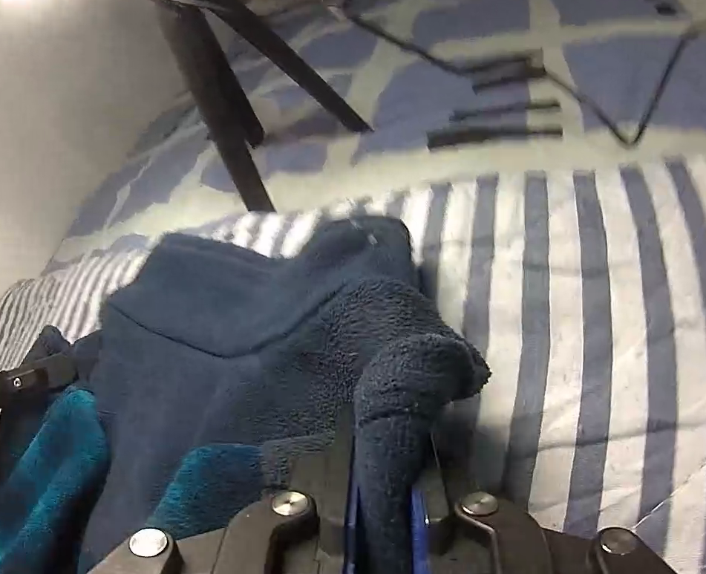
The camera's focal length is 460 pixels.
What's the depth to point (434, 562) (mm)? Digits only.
69
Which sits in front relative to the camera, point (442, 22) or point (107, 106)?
point (442, 22)
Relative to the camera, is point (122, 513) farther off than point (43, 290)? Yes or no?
no
